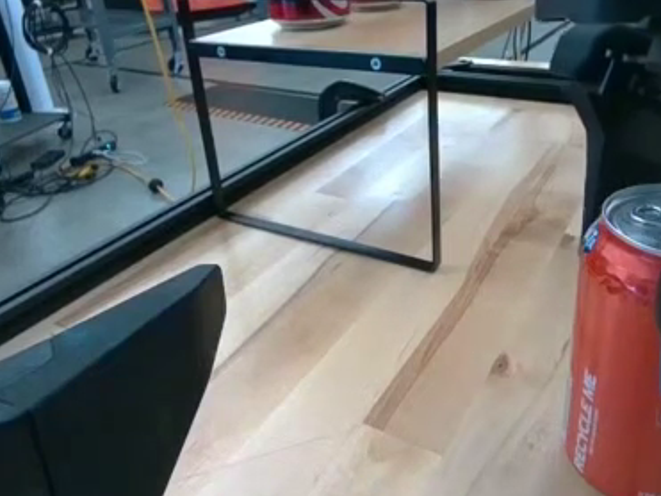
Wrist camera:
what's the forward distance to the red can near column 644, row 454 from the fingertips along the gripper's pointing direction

7.5 centimeters

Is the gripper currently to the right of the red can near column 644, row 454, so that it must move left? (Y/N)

N

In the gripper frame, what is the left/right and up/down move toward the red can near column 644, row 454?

right by 8.6 centimeters, then down by 11.3 centimeters

